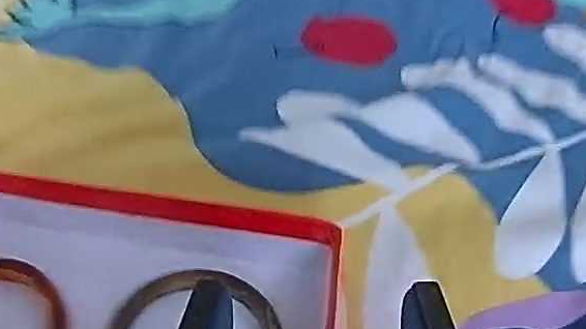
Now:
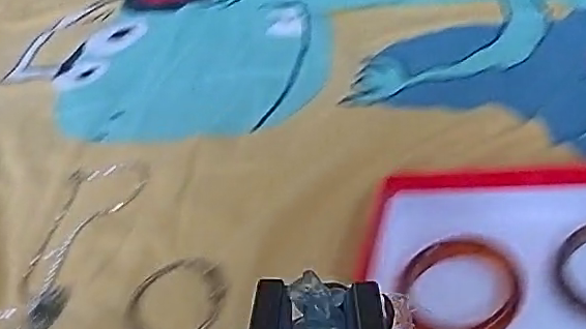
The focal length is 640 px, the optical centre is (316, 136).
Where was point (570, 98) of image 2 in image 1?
[244, 80]
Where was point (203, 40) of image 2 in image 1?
out of view
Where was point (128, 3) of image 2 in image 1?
out of view
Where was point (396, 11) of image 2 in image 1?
out of view
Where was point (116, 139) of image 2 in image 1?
out of view
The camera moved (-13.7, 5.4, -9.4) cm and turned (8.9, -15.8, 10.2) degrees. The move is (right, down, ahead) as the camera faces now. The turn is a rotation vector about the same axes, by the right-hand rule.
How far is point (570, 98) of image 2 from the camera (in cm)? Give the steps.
Same point in image 1: (244, 80)
Lens distortion: too large to triangulate
Depth by eye ≈ 47.0 cm
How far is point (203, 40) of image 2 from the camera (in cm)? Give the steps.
Same point in image 1: out of view, so can't triangulate
Depth by eye ≈ 70.8 cm
